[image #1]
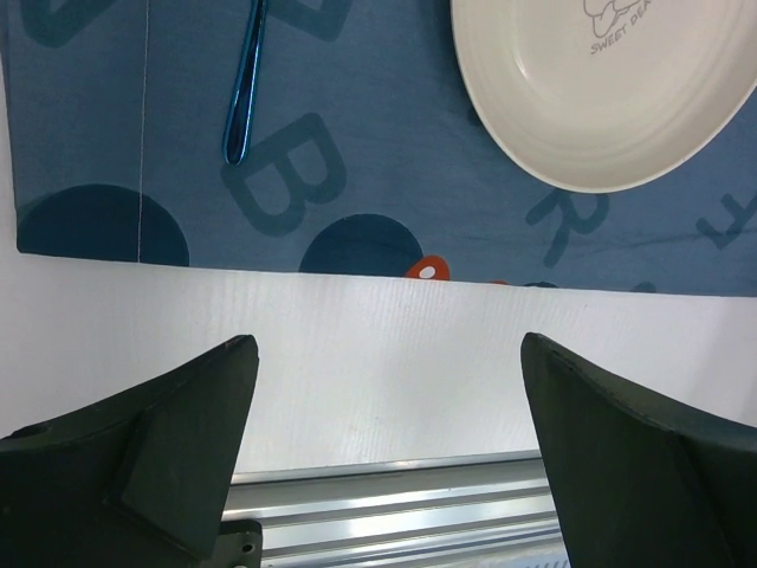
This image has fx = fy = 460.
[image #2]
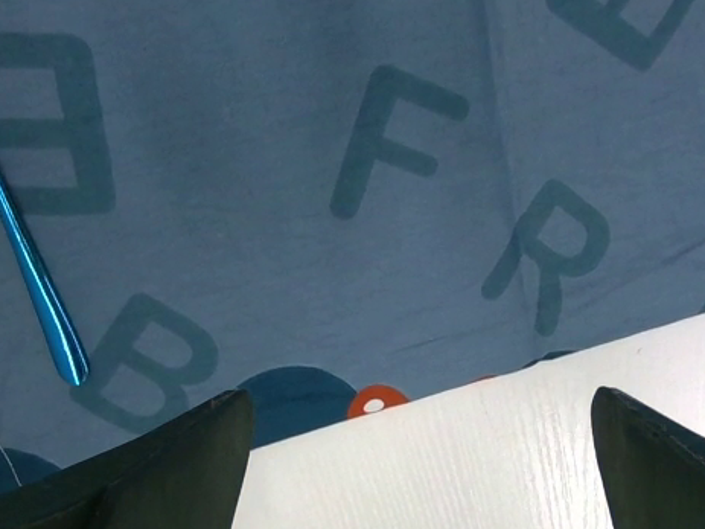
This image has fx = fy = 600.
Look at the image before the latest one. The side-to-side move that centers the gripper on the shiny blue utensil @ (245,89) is seven centimetres to the left.
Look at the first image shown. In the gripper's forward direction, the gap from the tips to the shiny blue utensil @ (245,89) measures twelve centimetres.
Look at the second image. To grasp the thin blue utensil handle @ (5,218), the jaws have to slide left.
